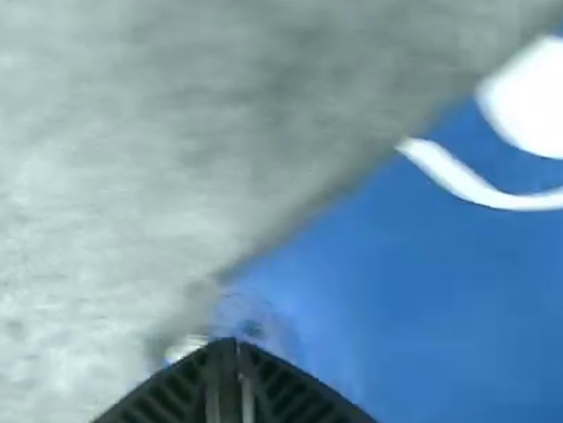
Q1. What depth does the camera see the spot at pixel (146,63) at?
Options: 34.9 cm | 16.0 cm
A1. 16.0 cm

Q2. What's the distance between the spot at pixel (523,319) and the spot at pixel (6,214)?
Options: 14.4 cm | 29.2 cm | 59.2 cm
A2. 14.4 cm

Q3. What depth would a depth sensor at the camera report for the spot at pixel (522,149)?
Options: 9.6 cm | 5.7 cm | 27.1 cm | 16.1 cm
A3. 16.1 cm

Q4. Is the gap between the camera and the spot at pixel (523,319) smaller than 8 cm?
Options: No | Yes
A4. No

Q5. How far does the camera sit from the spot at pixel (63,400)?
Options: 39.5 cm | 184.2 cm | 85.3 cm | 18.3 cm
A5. 18.3 cm

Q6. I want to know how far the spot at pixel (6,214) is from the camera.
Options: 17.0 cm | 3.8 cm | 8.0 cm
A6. 17.0 cm

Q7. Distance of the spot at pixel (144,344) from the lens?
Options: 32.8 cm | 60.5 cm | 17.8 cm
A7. 17.8 cm

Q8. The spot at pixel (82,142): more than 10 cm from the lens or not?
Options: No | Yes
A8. Yes

